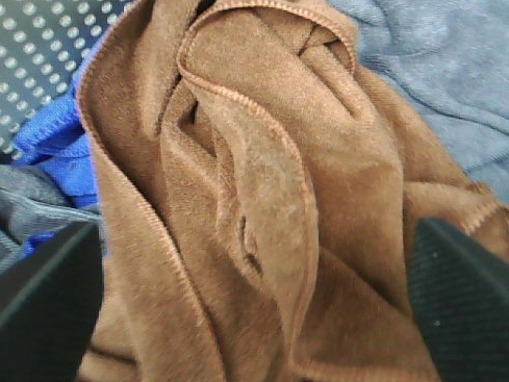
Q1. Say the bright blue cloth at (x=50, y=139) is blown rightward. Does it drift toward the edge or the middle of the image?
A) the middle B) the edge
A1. A)

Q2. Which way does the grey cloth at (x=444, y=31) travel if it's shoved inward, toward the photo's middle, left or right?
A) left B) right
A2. A)

